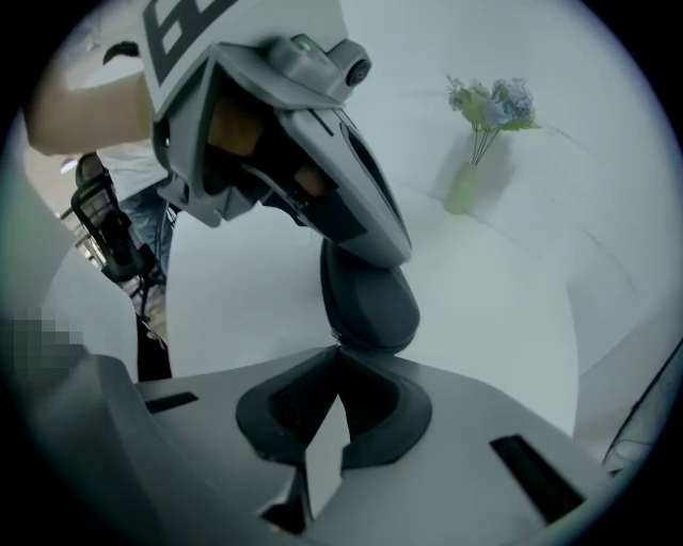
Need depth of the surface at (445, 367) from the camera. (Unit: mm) 113 millimeters.
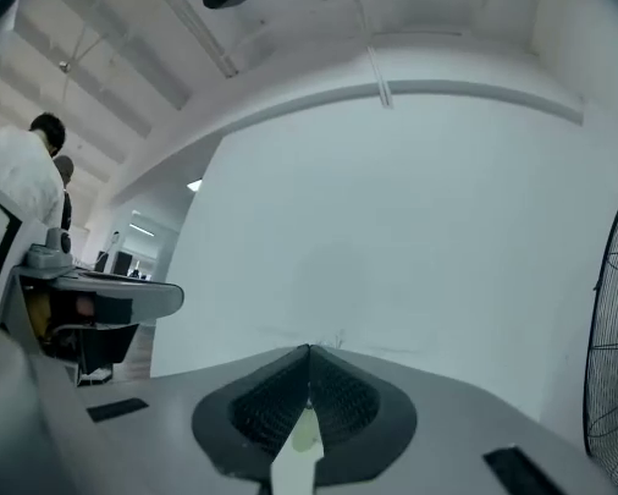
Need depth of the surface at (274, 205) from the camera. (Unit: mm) 706 millimeters.
